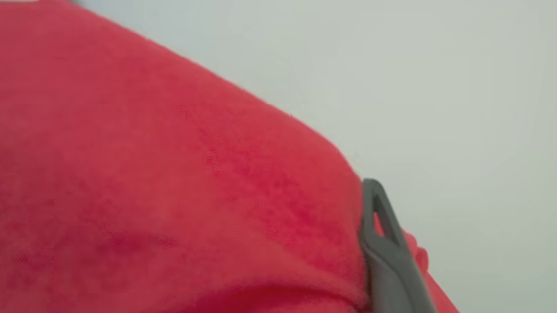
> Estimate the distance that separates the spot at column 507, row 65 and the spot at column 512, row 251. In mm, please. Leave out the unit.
231
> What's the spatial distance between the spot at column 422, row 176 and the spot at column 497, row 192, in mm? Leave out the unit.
104
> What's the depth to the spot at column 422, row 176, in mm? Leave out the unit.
497
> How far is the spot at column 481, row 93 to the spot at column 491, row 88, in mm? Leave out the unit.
13
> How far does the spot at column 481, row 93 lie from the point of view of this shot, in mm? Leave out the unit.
420
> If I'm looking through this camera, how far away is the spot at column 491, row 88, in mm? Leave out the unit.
411
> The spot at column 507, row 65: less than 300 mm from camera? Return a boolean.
False
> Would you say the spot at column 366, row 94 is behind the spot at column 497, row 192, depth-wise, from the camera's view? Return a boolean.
True
